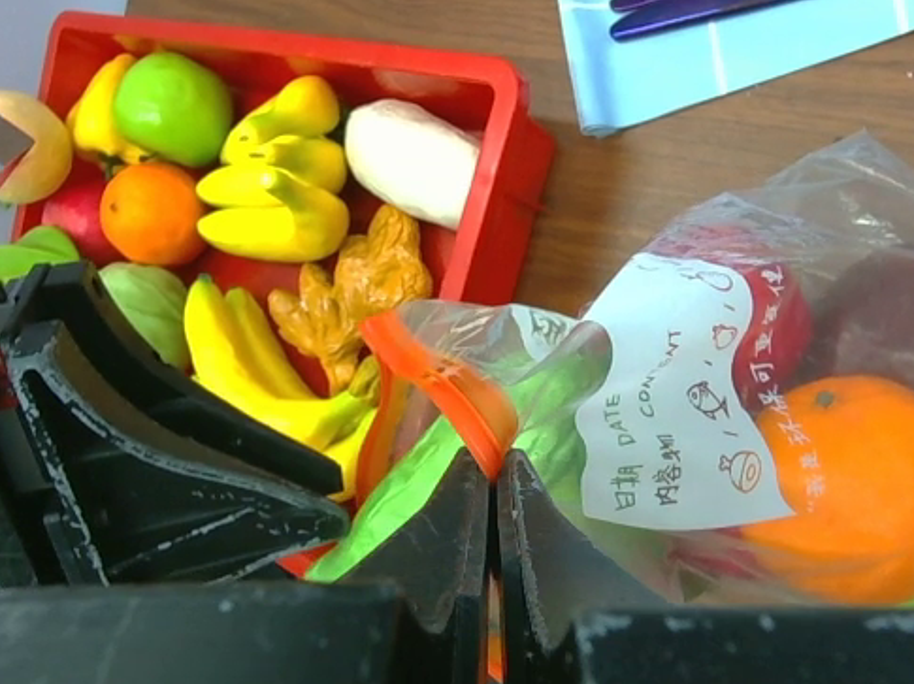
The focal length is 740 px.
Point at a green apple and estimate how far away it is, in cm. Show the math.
Position in the image: (174, 108)
Edge pixels: (153, 152), (197, 64)
Span in pixels = sqrt((197 - 153)^2 + (152 - 64)^2) = 98 px
Physical span: about 6.8 cm
Distance = focal length * physical span / span in pixels = 740 * 6.8 / 98 = 51.3 cm
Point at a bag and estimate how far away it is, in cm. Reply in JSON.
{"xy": [773, 417], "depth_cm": 22.9}
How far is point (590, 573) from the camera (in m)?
0.09
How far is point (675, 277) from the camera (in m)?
0.22
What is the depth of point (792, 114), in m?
0.36
